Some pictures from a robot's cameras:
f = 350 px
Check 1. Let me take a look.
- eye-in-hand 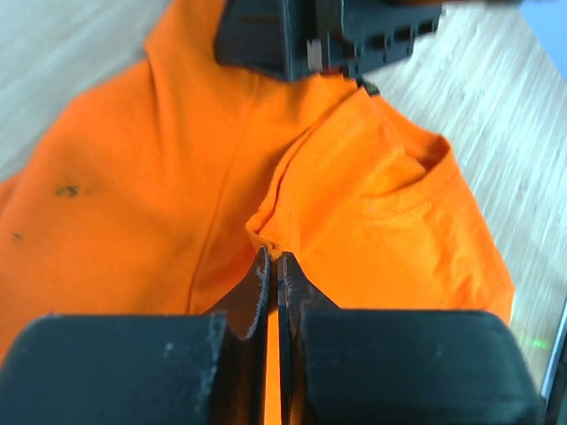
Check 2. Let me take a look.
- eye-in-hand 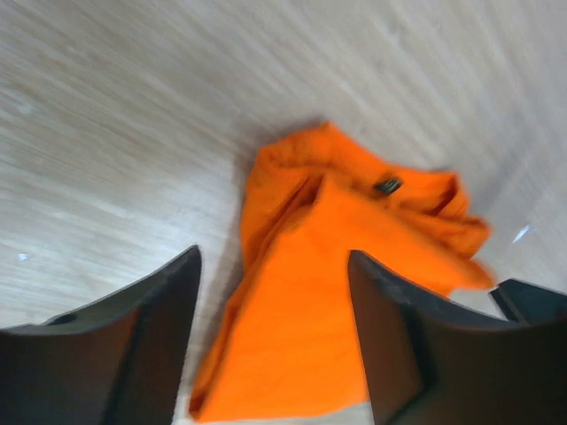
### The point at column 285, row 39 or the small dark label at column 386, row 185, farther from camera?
The small dark label at column 386, row 185.

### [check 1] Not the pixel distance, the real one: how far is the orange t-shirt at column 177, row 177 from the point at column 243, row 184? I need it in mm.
Approximately 35mm.

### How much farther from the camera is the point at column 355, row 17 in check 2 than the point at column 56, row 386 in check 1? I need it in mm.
180mm.

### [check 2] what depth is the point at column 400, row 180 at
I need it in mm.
Approximately 262mm.

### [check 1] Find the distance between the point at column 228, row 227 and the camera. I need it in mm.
Approximately 184mm.

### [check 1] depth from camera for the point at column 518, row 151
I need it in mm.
Approximately 334mm.

